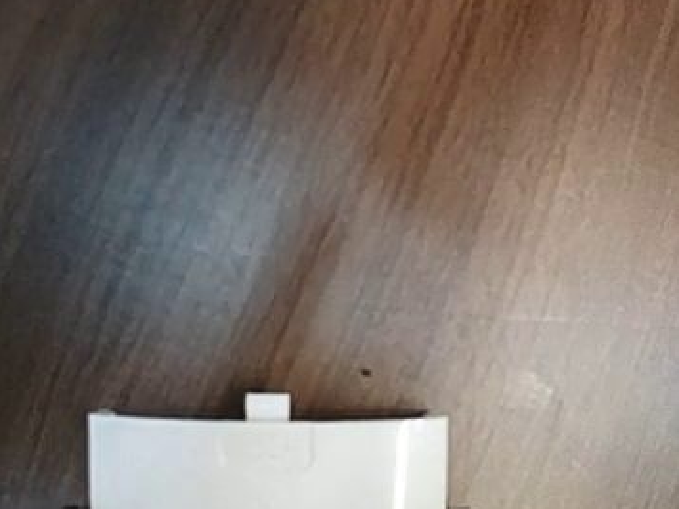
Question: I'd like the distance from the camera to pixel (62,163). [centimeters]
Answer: 10.5 cm

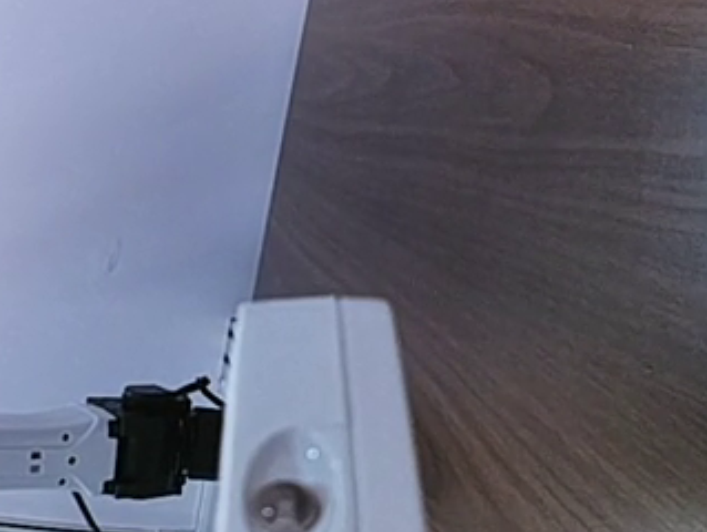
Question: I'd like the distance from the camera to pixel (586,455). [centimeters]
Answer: 26.0 cm

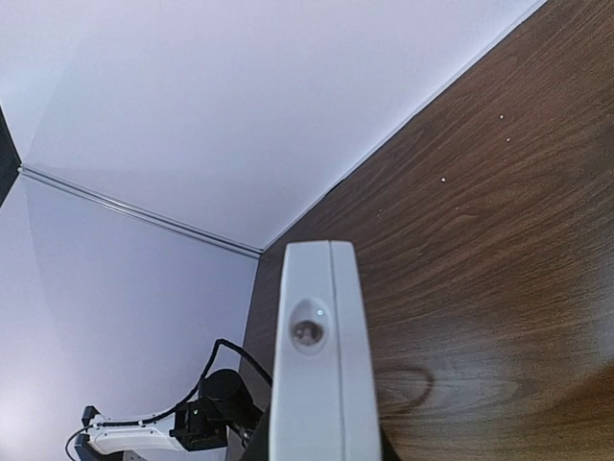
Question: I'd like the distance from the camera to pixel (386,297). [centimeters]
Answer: 43.0 cm

